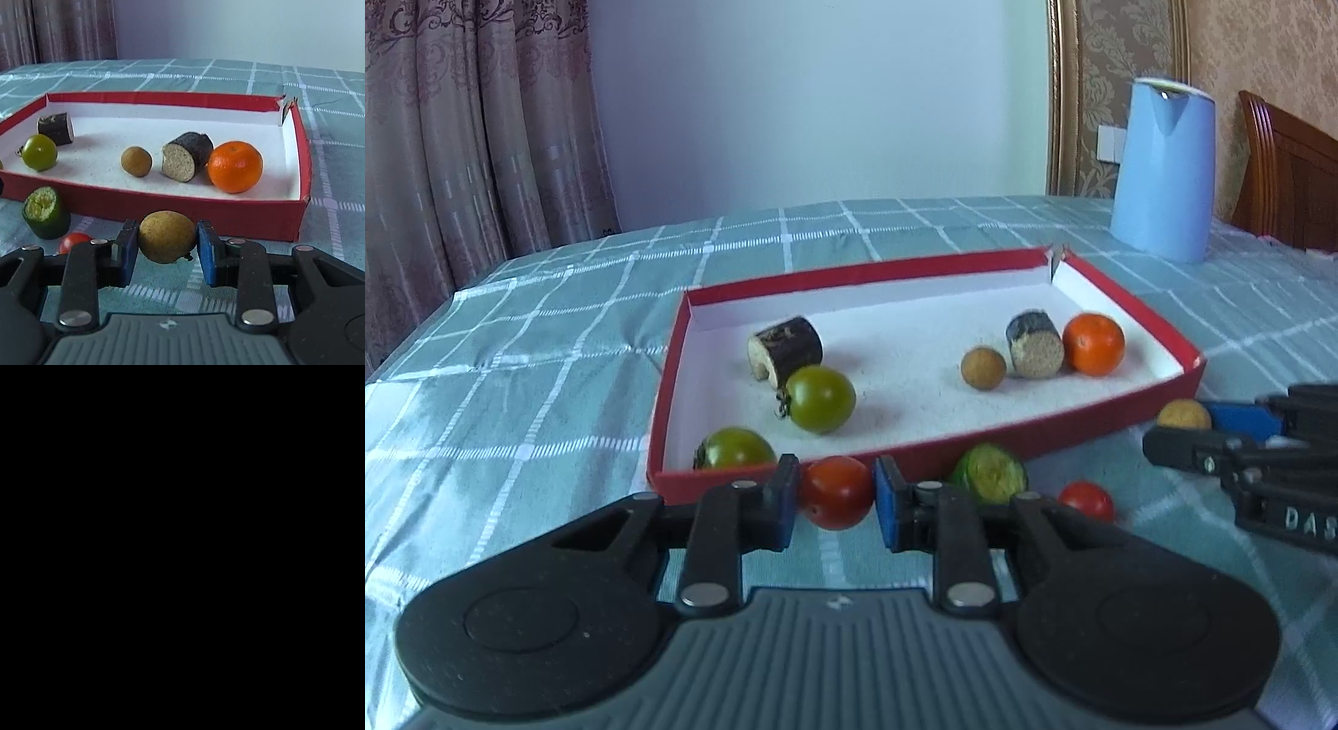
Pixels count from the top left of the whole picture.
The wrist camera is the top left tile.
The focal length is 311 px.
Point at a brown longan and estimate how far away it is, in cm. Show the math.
Location: (168, 236)
Edge pixels: (167, 210), (167, 264)
Apparent span = 264 - 210 = 54 px
Actual span ~ 2.4 cm
Depth = focal length * actual span / apparent span = 311 * 2.4 / 54 = 13.8 cm
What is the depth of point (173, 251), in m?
0.128
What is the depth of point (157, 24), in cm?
128.0
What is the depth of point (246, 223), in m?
0.189
